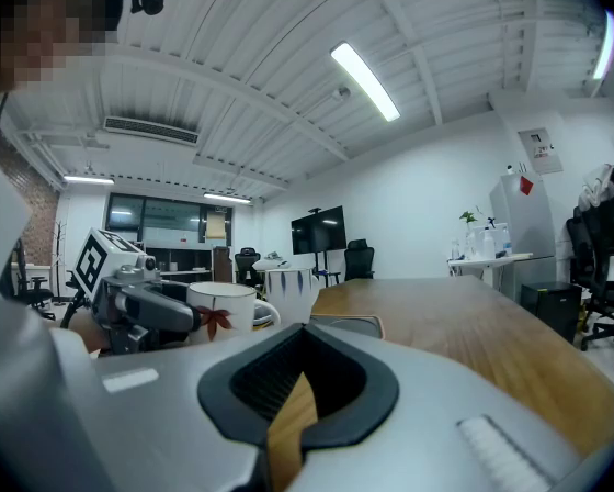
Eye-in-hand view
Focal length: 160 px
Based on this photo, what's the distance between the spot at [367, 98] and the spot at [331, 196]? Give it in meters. Around 1.8 meters
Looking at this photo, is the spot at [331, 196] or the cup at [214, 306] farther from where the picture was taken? The spot at [331, 196]
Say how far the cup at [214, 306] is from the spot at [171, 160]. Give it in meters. Around 3.4 meters
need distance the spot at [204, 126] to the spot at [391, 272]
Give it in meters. Around 3.7 meters
